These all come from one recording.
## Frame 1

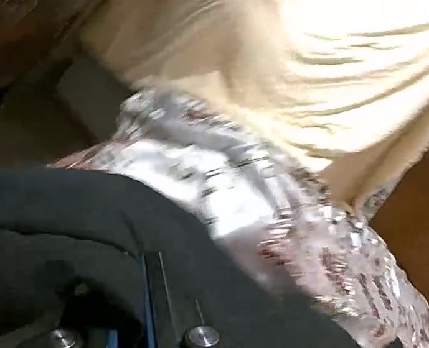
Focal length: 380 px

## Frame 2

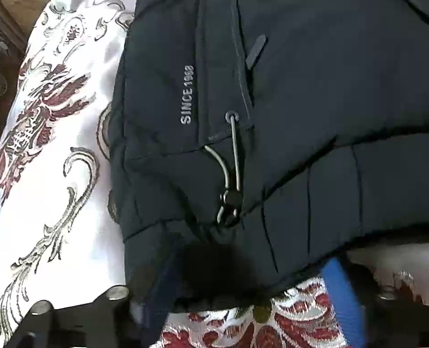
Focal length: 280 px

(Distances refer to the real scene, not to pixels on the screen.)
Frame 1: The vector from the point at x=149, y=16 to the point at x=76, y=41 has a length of 25.2 centimeters.
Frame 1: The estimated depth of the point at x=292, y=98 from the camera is 106.5 centimeters.
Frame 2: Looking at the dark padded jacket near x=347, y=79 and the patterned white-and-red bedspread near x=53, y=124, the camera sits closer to the dark padded jacket.
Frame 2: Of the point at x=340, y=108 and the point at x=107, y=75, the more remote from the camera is the point at x=107, y=75.
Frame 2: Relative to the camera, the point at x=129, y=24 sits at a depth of 28.2 centimeters.
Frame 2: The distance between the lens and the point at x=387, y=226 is 8.4 centimeters.
